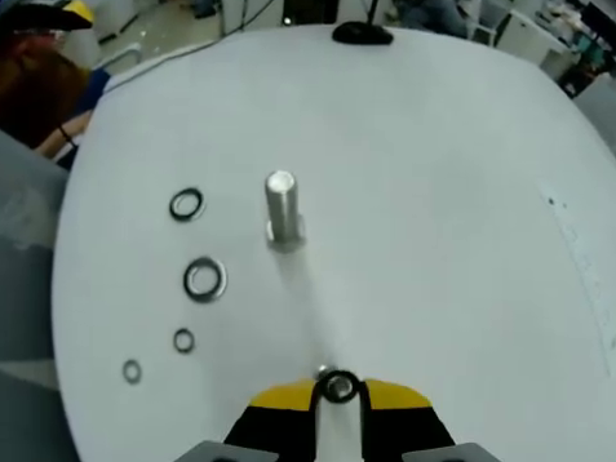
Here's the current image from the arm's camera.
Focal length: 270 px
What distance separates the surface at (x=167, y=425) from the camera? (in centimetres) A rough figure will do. roughly 14 centimetres
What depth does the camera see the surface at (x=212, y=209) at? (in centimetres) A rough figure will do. roughly 22 centimetres
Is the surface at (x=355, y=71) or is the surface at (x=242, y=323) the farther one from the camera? the surface at (x=355, y=71)
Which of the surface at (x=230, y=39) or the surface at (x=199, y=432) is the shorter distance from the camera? the surface at (x=199, y=432)
